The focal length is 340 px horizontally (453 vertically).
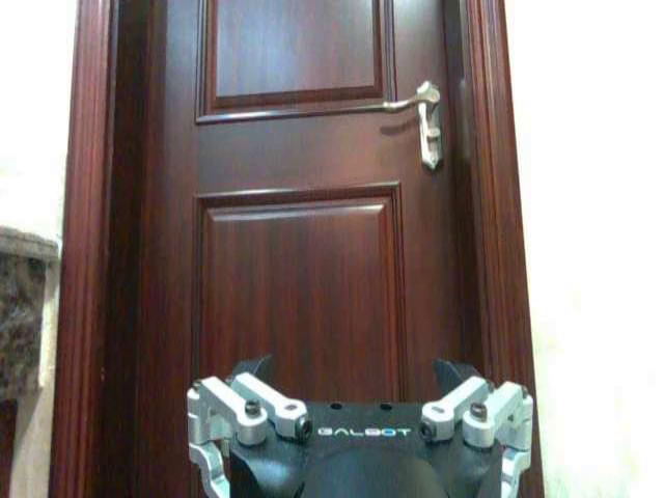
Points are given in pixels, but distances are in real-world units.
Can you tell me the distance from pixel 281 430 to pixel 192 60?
80.9cm

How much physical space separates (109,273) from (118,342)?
0.342 feet

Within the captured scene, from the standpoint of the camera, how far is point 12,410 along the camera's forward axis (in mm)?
591

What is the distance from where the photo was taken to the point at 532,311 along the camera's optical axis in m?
0.582

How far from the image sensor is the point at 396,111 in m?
0.730

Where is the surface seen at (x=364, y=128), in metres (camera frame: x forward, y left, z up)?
(0.734, -0.058, 0.206)

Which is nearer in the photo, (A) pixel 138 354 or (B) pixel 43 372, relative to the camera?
(B) pixel 43 372

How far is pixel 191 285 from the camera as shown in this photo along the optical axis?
71.9 cm

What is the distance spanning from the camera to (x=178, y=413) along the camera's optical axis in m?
0.692

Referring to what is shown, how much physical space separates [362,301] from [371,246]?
8.9 centimetres

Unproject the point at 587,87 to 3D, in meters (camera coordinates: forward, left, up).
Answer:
(0.618, -0.462, 0.231)

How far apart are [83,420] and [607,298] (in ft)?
3.044

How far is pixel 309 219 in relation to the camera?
2.368 feet

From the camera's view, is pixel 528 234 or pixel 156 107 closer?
pixel 528 234

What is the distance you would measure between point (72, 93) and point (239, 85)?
1.052 feet

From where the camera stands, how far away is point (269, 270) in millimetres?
716

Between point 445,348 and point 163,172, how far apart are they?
670 millimetres

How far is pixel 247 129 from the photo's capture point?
74.8cm

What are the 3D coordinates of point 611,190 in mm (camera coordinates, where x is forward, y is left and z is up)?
(597, -488, 85)

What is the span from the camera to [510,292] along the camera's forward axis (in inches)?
22.32

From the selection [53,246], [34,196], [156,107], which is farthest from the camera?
[156,107]

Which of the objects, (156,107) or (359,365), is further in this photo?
(156,107)

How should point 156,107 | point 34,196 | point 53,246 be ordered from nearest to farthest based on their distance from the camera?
point 53,246
point 34,196
point 156,107
